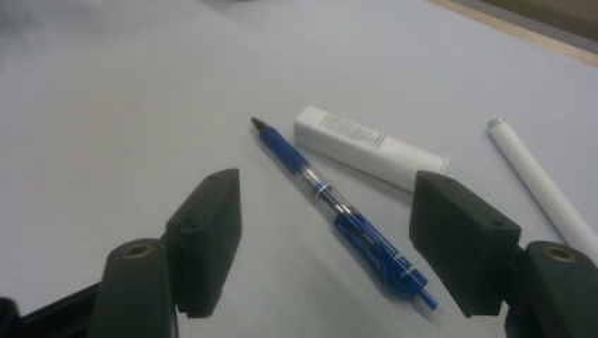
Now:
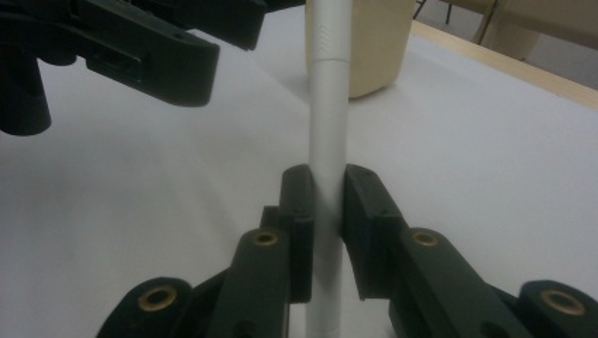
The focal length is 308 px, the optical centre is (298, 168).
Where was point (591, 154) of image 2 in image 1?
[428, 29]
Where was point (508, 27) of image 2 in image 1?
out of view
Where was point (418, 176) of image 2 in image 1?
[291, 44]
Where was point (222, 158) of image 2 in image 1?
[114, 37]
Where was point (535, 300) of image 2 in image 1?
on the gripper
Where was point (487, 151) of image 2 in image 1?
[351, 28]
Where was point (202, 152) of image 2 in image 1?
[94, 34]
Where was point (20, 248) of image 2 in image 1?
out of view
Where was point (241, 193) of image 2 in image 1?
[132, 59]
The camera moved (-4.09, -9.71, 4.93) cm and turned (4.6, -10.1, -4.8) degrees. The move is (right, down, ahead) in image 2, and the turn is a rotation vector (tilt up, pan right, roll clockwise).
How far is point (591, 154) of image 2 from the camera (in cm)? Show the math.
Match in image 1: (428, 29)
Lens distortion: small
Without the rotation = (428, 29) rotated by (-4.6, 10.1, 4.8) degrees = (504, 60)
Disparity in y = 60 − 154 = -94 px
Pixels from centre = 60 − 168 = -108 px
Depth = (focal length × move down − pixels from centre × move ahead) ÷ disparity = (308 × (-9.71) − (-108) × 4.93) ÷ (-94) = (-2990.68 − (-532.44)) ÷ (-94) = -2458.24 ÷ (-94) = 26.2 cm
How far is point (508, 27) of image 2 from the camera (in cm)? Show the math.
Match in image 1: out of view, so can't triangulate
Depth ≈ 152.8 cm
